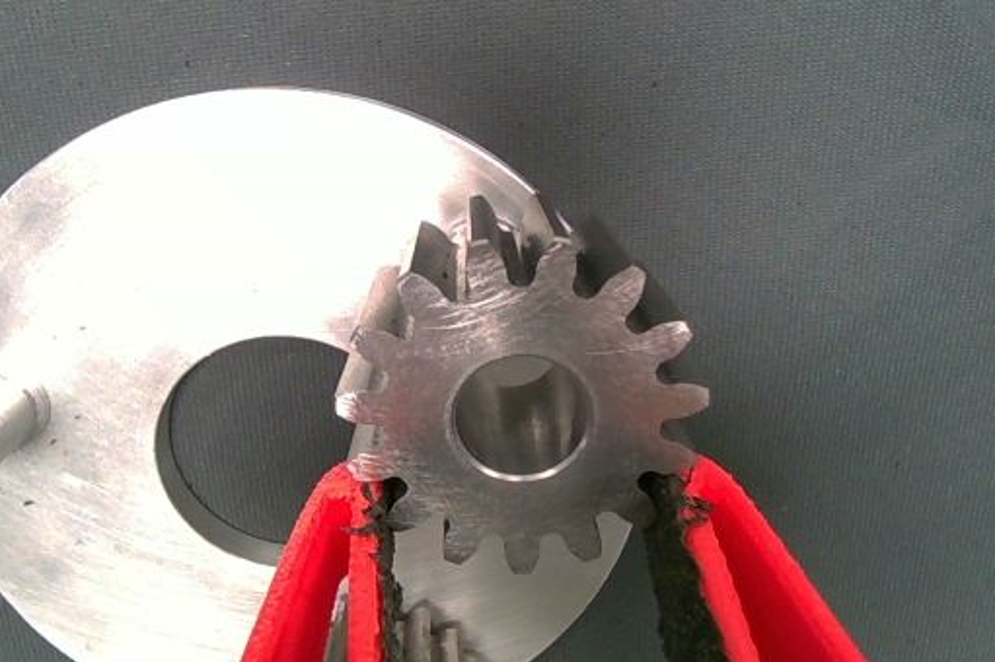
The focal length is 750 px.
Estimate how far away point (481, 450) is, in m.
0.086
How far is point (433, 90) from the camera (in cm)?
13.0
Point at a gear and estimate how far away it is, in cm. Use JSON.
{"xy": [460, 341], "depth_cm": 8.0}
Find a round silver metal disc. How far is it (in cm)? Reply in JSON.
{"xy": [209, 220], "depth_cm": 12.8}
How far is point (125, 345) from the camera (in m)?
0.135
